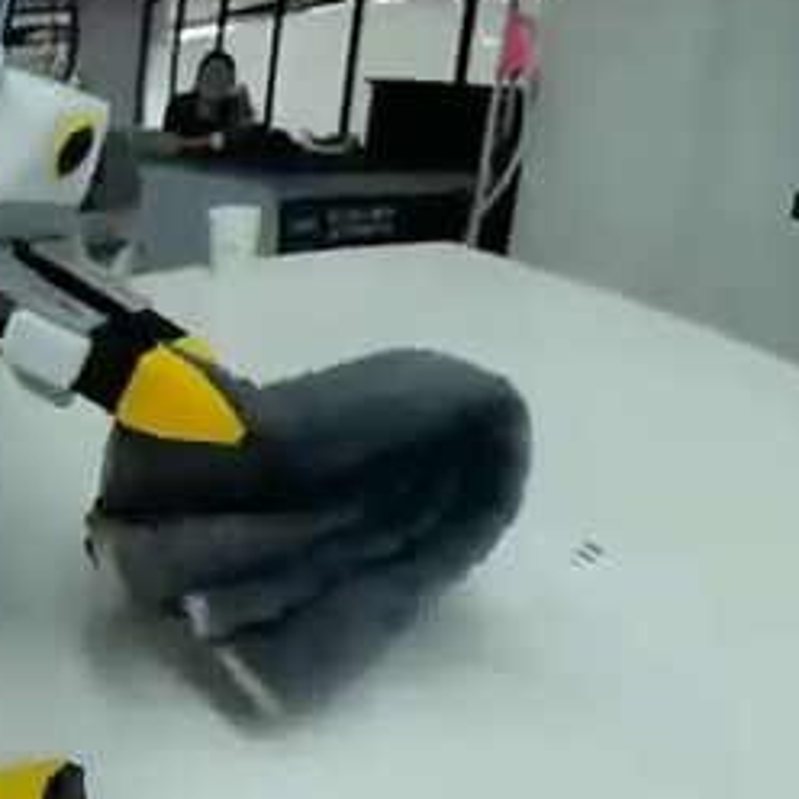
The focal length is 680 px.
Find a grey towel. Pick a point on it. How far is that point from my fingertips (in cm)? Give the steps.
Where the fingertips would meet: pixel (510, 749), depth ≈ 12.8 cm
Grey towel: pixel (298, 546), depth ≈ 25.3 cm
Ahead = object depth − fingertip depth = 25.3 − 12.8 = 12.5 cm
Right of the fingertips ≈ -7.1 cm
Down from the fingertips ≈ -2.7 cm
Total distance = √(ahead² + right² + down²) = √(12.5² + (-7.1)² + (-2.7)²) = 14.6 cm
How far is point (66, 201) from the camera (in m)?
0.222
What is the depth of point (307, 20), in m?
4.019
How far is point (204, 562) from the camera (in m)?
0.245
